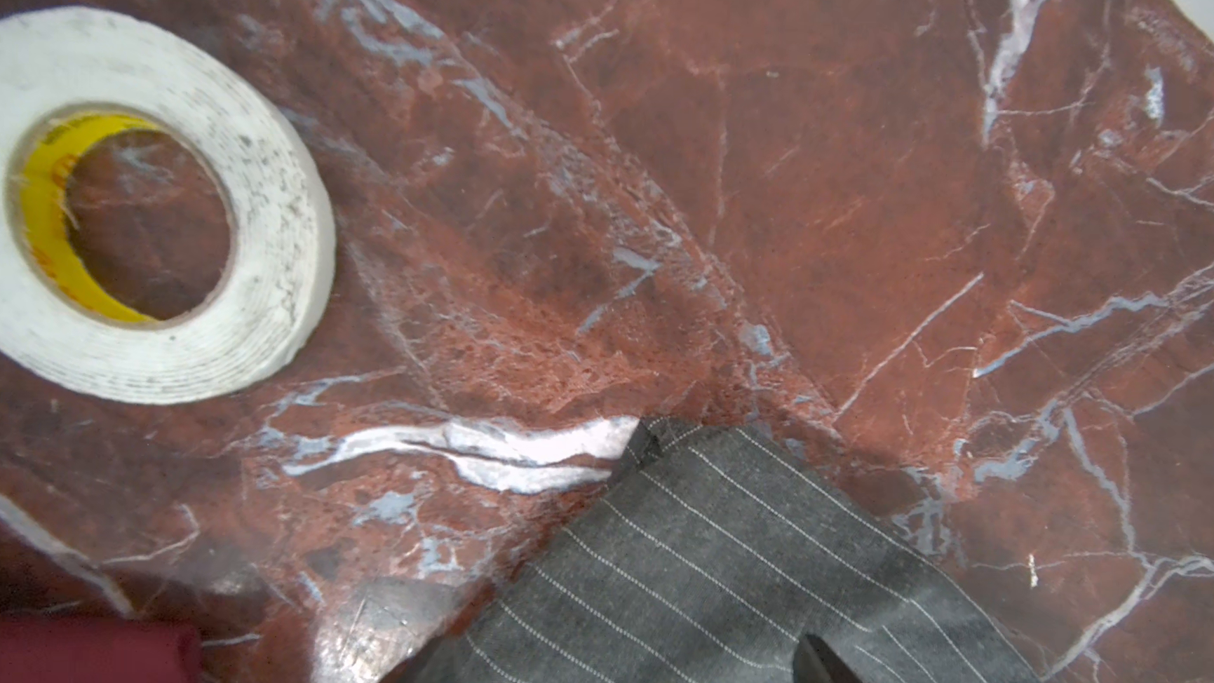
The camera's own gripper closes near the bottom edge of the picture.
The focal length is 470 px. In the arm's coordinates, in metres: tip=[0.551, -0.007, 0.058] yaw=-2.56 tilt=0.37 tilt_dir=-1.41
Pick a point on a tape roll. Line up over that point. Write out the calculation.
Tape roll: at (70, 74)
Going straight down, the gripper lands at: (601, 579)
Gap right in the picture ≈ -0.105 m
Gap up in the picture ≈ 0.110 m
Picture right, in the arm's axes = (cos(yaw), sin(yaw)) = (cos(-2.56), sin(-2.56)) = (-0.836, -0.549)
Picture up, in the arm's axes = (-sin(yaw), cos(yaw)) = (0.549, -0.836)
Move = gap right × picture right + gap up × picture up = -0.105 × (-0.836, -0.549) + 0.110 × (0.549, -0.836) = (0.148, -0.034) m
Goal = tip + move = (0.551, -0.007) + (0.148, -0.034) = (0.699, -0.041) m
Length of the move = √(0.148² + (-0.034)²) = 0.152 m
Lined up before the move (within 0.02 m)? 0.152 ≥ 0.02, so no
